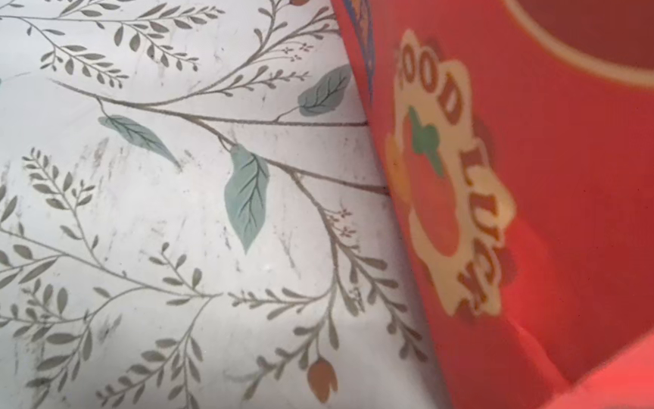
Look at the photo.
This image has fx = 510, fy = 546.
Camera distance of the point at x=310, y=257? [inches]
6.4 inches

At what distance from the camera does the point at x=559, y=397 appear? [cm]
9.5 centimetres

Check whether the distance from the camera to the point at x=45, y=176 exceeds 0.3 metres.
no

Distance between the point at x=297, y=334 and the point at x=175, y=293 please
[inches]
1.5 inches

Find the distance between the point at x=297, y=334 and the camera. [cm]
14.9 centimetres

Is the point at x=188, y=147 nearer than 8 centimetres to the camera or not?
no

